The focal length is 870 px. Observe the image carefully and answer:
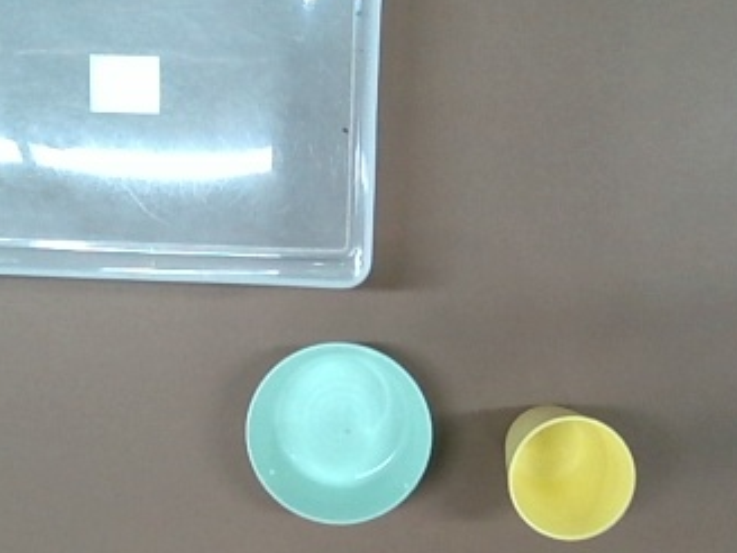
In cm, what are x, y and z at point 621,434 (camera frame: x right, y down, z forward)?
(17.5, 11.0, 59.0)

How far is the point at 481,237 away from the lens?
58.3 cm

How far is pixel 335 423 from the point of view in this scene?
0.592 m

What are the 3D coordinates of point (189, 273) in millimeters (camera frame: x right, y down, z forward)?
(-97, -1, 481)

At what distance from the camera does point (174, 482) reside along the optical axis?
23.44 inches

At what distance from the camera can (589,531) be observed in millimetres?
514

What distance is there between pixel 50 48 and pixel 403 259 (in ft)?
0.865

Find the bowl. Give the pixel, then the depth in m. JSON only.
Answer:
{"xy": [338, 437], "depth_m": 0.592}

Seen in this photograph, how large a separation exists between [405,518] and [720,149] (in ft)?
1.062

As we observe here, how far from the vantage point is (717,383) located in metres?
0.587

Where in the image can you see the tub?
[84, 264]

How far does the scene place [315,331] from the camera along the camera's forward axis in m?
0.588

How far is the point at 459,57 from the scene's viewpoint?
0.576 m

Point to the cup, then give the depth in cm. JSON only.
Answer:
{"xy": [571, 477], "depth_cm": 56.2}

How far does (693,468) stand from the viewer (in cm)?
59.0

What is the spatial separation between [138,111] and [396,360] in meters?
0.235

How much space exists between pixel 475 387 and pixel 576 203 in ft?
0.456
